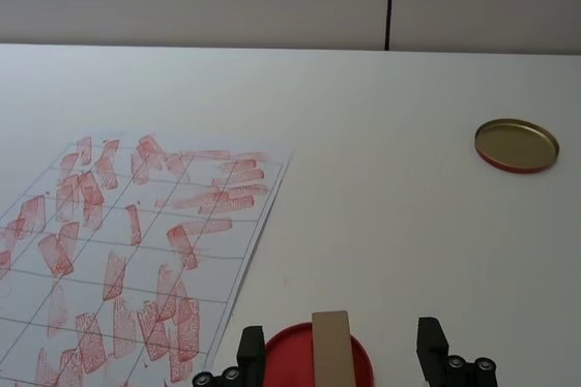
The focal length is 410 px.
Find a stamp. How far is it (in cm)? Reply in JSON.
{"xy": [331, 364], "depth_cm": 18.9}
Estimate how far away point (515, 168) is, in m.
0.314
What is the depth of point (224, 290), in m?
0.259
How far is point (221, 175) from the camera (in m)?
0.324
